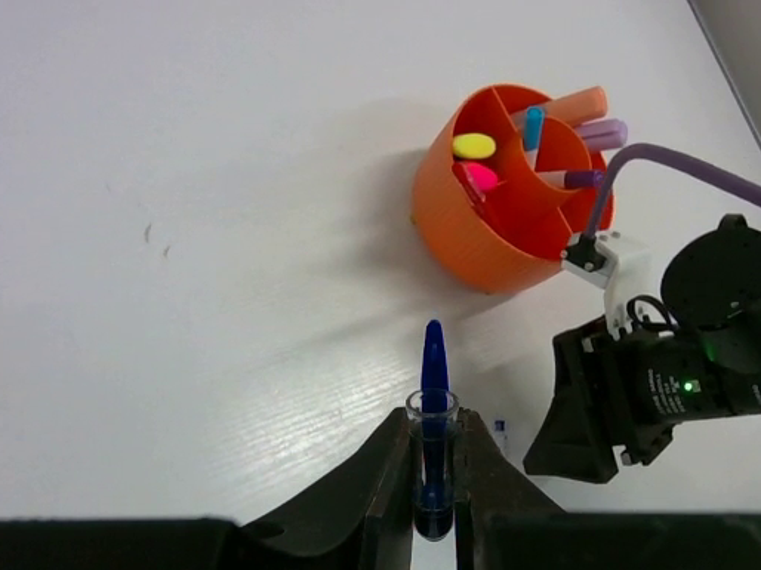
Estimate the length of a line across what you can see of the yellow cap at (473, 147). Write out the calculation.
Real size ≈ 3.0 cm
Edges: (452, 147), (495, 147)
Size in pixels = 495 - 452 = 43 px
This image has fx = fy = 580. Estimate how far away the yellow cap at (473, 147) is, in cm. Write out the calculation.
Distance from the camera = focal length · real size / size in pixels = 580 · 3.0 / 43 = 40.5 cm
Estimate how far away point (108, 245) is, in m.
0.374
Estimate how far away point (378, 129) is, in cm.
49.6
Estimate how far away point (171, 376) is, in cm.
37.1
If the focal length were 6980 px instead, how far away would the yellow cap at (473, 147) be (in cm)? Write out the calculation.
Distance from the camera = focal length · real size / size in pixels = 6980 · 3.0 / 43 = 487.0 cm
